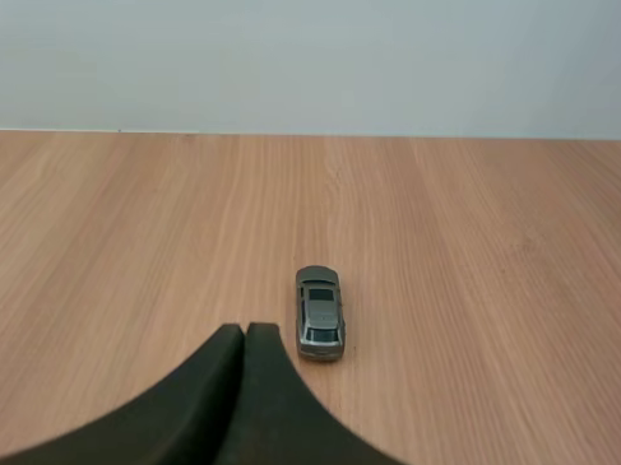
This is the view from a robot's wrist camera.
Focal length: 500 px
**Question:** What's the camera's distance to the small grey car at pixel (320, 311)? Round it.
**Answer:** approximately 27 centimeters

**Question:** At what distance from the camera does the spot at (619, 82) appear? Round it.
**Answer:** approximately 46 centimeters

**Question:** How far does the spot at (540, 245) lie from the point of view of this shot? Round it.
**Answer:** approximately 36 centimeters

**Question:** i need the depth for the spot at (157, 347)
Round it.
**Answer:** approximately 28 centimeters

